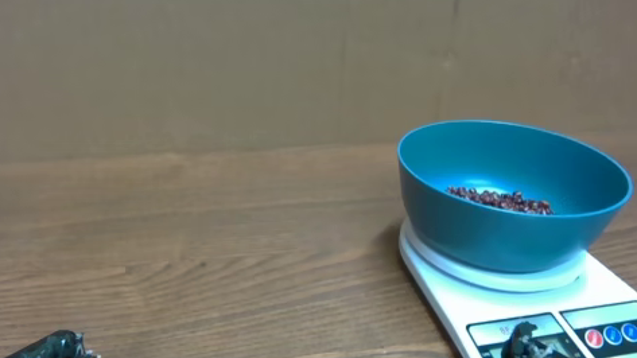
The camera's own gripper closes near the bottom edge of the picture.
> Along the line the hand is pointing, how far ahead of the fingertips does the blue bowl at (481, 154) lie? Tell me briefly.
About 32.2 centimetres, forward only.
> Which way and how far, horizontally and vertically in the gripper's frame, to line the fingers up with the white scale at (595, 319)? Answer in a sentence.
Go 20.7 centimetres to the right and 13.5 centimetres down.
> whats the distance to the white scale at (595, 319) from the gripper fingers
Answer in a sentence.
It's 29.8 centimetres.
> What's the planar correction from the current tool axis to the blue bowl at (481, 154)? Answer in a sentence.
To line the gripper up with the blue bowl at (481, 154) in its own frame, it should move 17.2 centimetres to the right and 6.9 centimetres down.
